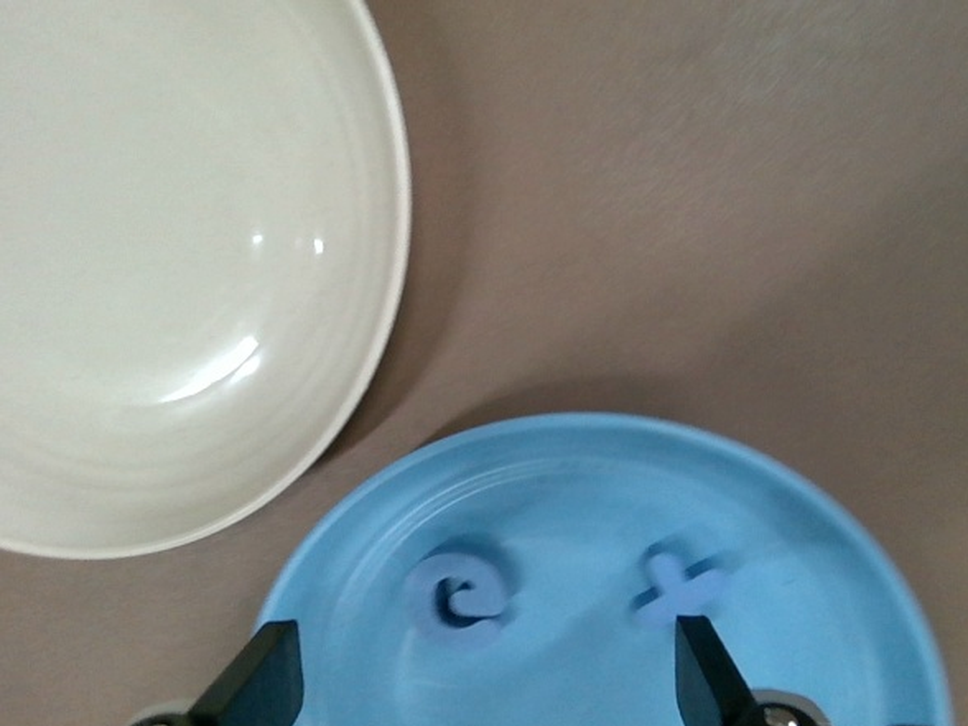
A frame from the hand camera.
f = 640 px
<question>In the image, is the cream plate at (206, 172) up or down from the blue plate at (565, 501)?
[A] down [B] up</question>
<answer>B</answer>
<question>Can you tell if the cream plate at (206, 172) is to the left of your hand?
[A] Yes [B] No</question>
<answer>A</answer>
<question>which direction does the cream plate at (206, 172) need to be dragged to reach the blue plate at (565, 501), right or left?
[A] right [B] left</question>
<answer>A</answer>
